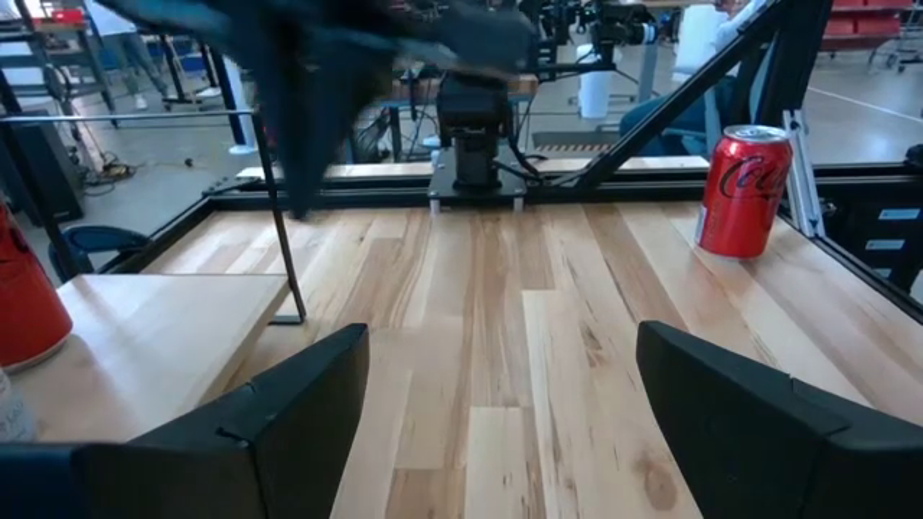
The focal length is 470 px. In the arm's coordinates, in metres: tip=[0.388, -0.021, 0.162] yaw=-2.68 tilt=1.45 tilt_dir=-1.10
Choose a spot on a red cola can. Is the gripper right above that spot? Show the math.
Red cola can: pixel (752, 159)
Spot straight below the gripper: below the picture
Gap right in the picture ≈ 0.247 m
Gap up in the picture ≈ 0.331 m
Picture right, in the arm's axes = (cos(yaw), sin(yaw)) = (cos(-2.68), sin(-2.68)) = (-0.895, -0.445)
Picture up, in the arm's axes = (-sin(yaw), cos(yaw)) = (0.445, -0.895)
Move = gap right × picture right + gap up × picture up = 0.247 × (-0.895, -0.445) + 0.331 × (0.445, -0.895) = (-0.074, -0.406) m
Target = tip + move = (0.388, -0.021) + (-0.074, -0.406) = (0.314, -0.427) m
Length of the move = √((-0.074)² + (-0.406)²) = 0.413 m
Lined up (within 0.02 m)? 0.413 ≥ 0.02, so no
